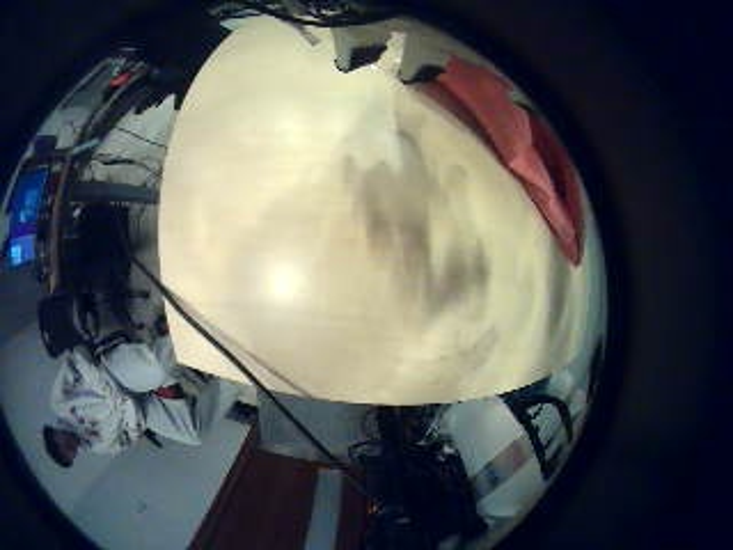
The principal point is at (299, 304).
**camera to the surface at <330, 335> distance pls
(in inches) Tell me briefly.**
5.3 inches.

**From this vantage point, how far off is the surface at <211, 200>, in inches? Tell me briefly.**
The depth is 4.7 inches.

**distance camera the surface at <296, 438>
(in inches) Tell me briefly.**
16.8 inches, roughly.

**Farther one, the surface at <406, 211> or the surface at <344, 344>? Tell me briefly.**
Farther: the surface at <344, 344>

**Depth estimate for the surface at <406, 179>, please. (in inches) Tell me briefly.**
I'd estimate 3.5 inches.

